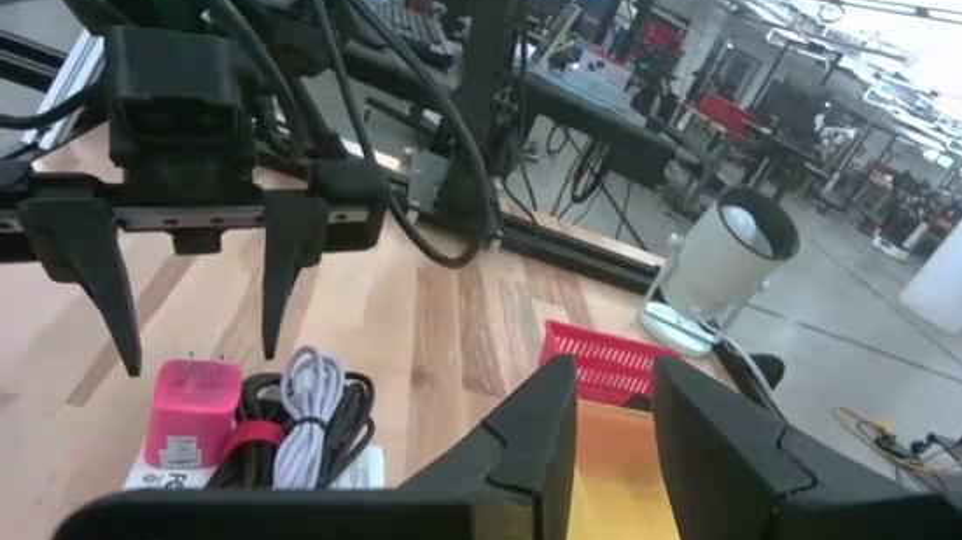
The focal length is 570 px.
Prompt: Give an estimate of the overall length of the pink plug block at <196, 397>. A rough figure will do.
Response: In the real world, the longest dimension of the pink plug block at <196, 397> is about 50 mm.

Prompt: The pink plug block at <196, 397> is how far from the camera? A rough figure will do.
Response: The camera is separated from the pink plug block at <196, 397> by 257 mm.

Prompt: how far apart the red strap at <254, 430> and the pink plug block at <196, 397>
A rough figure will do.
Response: The vector from the red strap at <254, 430> to the pink plug block at <196, 397> has a length of 30 mm.

